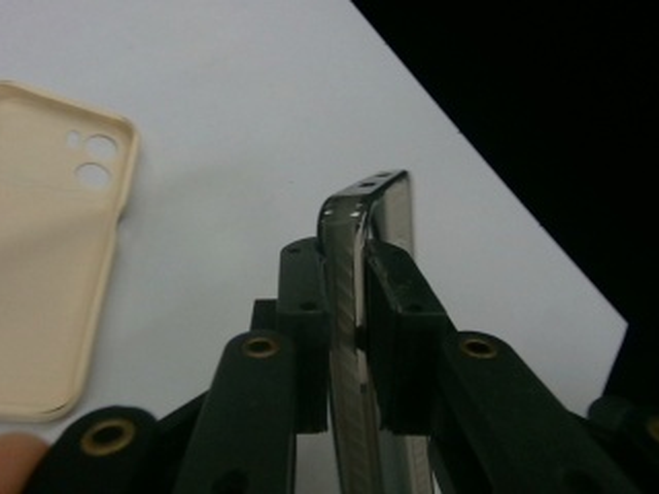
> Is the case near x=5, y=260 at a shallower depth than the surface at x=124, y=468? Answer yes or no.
no
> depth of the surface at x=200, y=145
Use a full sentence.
The image puts the surface at x=200, y=145 at a depth of 288mm.
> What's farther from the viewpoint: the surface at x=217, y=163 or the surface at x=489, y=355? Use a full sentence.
Between the surface at x=489, y=355 and the surface at x=217, y=163, the one that lies farther from the camera is the surface at x=217, y=163.
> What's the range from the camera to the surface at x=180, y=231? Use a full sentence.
From the lens, the surface at x=180, y=231 is about 254mm away.
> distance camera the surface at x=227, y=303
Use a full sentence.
The z-distance from the camera to the surface at x=227, y=303 is 249mm.
